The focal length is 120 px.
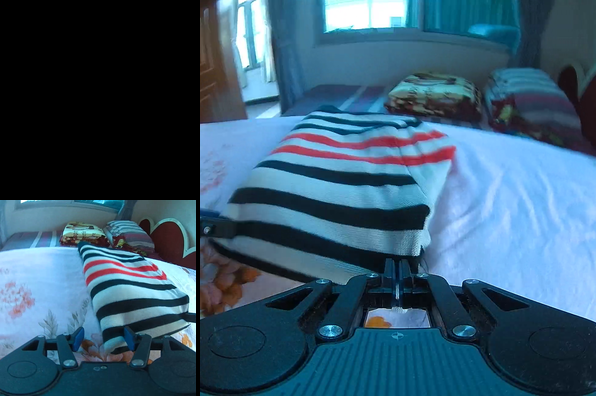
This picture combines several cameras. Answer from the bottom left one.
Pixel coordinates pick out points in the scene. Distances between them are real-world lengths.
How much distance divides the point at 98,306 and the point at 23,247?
1125 millimetres

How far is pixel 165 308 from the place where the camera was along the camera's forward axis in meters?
0.171

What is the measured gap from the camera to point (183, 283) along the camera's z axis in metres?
0.391

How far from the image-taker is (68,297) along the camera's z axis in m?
0.198

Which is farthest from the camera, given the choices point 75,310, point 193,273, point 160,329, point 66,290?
point 193,273

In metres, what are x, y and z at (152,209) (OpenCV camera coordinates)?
(0.868, -1.490, 1.337)

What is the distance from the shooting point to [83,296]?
0.677 feet

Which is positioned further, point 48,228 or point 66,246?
point 48,228

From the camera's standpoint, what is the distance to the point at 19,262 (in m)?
0.236

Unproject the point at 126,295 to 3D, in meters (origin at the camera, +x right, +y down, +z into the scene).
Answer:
(0.044, -0.005, 0.173)

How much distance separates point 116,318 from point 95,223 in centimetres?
175.0

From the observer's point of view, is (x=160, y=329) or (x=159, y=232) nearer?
(x=160, y=329)

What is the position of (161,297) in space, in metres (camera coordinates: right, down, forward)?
(0.114, -0.002, 0.183)

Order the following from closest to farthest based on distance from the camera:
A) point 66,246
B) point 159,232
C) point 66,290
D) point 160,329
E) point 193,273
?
point 160,329 → point 66,290 → point 193,273 → point 66,246 → point 159,232

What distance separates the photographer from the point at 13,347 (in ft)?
0.366

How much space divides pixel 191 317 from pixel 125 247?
3.815 ft

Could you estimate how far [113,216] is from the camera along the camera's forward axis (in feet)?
4.818

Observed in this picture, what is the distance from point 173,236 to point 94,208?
45.92 inches

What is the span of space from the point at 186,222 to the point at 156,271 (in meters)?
1.440

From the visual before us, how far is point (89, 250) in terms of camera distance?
0.270 m

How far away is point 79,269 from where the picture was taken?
0.263 m

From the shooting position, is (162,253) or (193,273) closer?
(193,273)

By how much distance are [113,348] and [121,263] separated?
0.660ft
